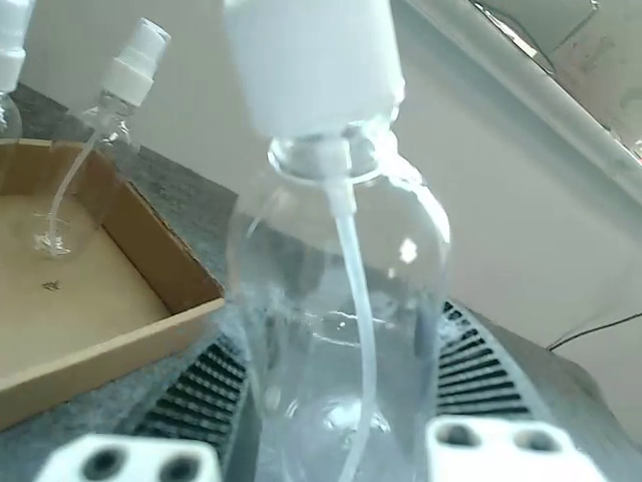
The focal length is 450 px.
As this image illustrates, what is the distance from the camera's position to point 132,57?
0.846ft

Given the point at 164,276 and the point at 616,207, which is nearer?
the point at 164,276

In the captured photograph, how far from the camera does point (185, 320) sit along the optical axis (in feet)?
0.862

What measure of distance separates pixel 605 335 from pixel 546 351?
80 mm

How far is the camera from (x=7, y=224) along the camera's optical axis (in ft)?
0.917

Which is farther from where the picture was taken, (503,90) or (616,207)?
(616,207)

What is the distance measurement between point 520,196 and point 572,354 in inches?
11.34

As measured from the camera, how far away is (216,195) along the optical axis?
0.467m

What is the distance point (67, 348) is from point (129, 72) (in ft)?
0.508

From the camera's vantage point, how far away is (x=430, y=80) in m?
0.425

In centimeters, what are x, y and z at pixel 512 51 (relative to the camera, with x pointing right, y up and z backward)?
(16.7, 16.3, -39.7)

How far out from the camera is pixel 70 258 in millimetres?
287

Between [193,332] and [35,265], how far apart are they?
0.327 feet

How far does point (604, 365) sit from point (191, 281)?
2.077ft

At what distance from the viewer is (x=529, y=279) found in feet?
1.878

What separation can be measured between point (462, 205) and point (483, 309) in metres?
0.165

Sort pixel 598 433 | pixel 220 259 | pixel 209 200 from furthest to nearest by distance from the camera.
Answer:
1. pixel 598 433
2. pixel 209 200
3. pixel 220 259

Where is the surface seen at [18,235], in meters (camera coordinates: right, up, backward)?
(-0.186, 0.002, -0.279)

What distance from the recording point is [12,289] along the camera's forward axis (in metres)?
0.247

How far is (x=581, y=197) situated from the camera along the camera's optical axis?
0.507 metres

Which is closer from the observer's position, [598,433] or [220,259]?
[220,259]

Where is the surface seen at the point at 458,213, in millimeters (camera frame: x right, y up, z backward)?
(155, 29, -509)

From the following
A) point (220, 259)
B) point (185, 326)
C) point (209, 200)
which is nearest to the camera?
point (185, 326)
